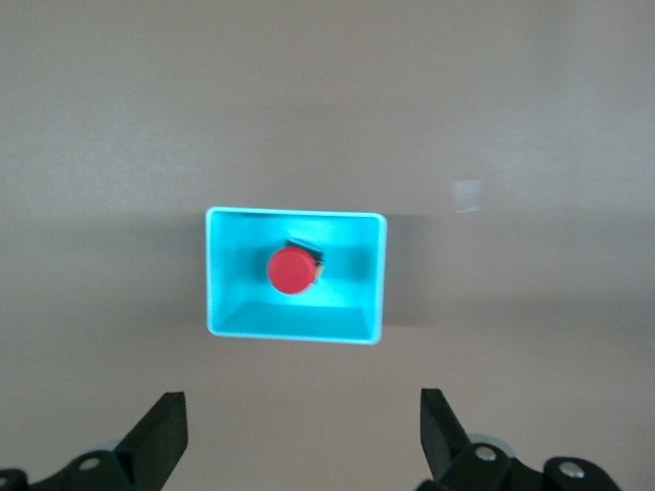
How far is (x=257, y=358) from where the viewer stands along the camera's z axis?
1.341 ft

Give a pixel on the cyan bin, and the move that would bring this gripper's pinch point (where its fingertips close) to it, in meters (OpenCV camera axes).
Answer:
[213, 276], offset (-0.087, -0.040, 0.166)

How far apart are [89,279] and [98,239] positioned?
4.4 centimetres

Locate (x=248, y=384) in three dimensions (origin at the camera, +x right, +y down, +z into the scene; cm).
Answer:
(-8.6, 14.0, 41.3)

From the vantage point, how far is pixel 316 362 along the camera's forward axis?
40.6 cm

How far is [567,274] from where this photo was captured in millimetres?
379

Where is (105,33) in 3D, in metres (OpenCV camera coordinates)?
(-0.211, -0.203, 0.369)

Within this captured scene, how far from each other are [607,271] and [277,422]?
1.187ft

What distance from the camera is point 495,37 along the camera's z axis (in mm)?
351

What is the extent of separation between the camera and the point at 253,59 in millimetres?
366

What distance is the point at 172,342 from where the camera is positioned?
411 mm

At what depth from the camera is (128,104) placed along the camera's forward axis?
378 millimetres

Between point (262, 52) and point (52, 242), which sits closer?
point (262, 52)

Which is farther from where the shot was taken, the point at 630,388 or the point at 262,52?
the point at 630,388

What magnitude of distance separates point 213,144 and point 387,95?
17.0 cm

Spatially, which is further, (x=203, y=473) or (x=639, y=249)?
(x=203, y=473)

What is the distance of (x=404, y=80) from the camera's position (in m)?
0.361

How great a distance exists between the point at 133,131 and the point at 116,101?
32 mm
